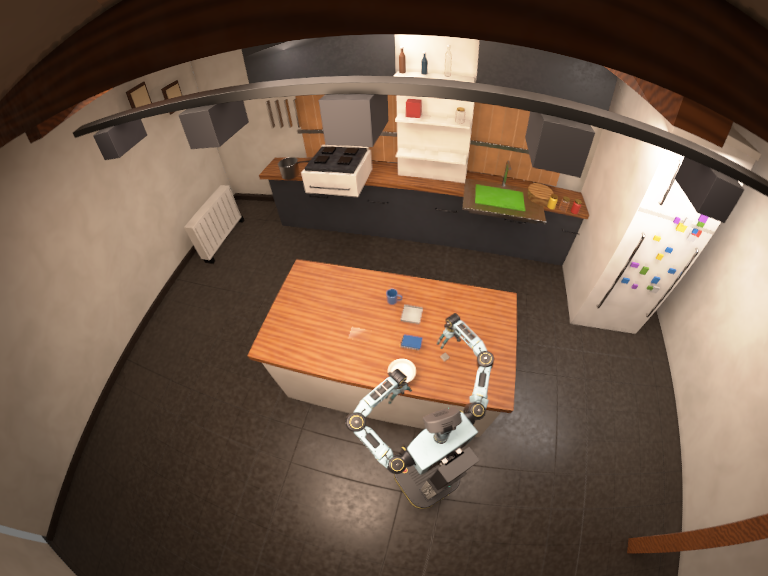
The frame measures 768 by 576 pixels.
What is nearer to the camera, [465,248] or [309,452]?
[309,452]

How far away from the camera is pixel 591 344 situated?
3.18 meters

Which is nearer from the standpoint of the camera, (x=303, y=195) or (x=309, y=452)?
(x=309, y=452)

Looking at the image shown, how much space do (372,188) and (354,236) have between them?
2.644 feet

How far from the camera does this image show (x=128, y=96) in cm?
240.9

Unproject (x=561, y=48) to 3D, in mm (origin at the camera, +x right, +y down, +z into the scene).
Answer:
(224, -302, 307)

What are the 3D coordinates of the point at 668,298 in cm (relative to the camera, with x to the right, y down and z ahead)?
(352.6, 13.0, 312.9)

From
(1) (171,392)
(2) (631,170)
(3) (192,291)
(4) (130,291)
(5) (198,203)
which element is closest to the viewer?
(2) (631,170)

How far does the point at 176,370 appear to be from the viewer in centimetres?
317.2

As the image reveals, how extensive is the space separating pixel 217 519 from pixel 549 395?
328.8cm

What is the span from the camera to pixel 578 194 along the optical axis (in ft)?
11.09

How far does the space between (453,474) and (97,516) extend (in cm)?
371.5

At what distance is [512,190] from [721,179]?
2781 mm

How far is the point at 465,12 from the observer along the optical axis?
30.8 centimetres

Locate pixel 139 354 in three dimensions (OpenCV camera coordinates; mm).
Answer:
(-2973, 809, 3292)

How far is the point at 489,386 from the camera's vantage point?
6.813 feet

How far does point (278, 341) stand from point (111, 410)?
2625 millimetres

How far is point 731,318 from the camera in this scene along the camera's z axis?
1957 millimetres

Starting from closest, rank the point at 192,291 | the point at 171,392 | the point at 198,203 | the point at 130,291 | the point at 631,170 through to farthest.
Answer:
the point at 631,170
the point at 171,392
the point at 130,291
the point at 192,291
the point at 198,203

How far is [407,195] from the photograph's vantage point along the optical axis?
372.5 centimetres

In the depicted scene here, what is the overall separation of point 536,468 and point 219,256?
4.52m

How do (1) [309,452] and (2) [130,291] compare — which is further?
(2) [130,291]

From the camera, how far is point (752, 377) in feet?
5.05
